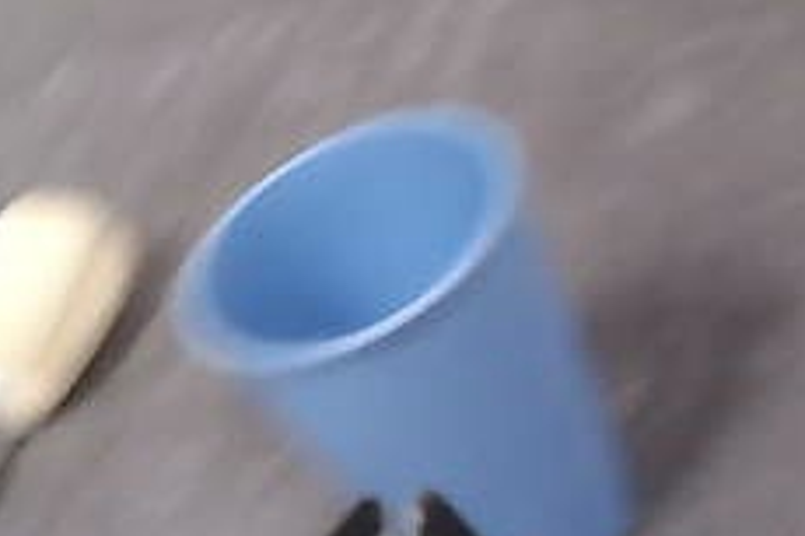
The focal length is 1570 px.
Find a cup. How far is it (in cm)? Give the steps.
Pixel: (418, 380)
Edges: (281, 419), (573, 320)
Span in the image = sqrt((573 - 281)^2 + (419 - 320)^2) = 308 px
True span ≈ 7.0 cm
Distance from the camera = focal length * true span / span in the image = 1570 * 7.0 / 308 = 35.7 cm
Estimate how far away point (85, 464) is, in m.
0.52
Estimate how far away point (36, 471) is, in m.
0.53
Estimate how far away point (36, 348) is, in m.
0.54
